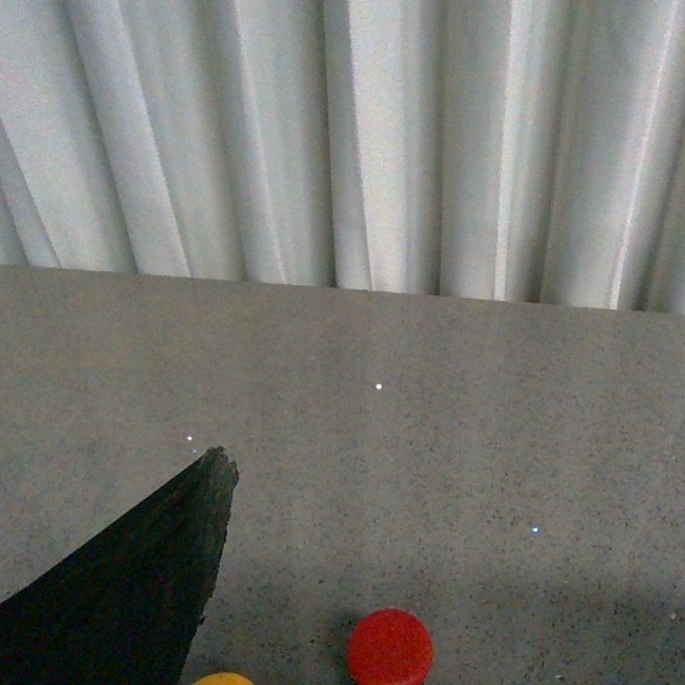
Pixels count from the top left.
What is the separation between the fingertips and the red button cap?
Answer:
roughly 18.5 centimetres
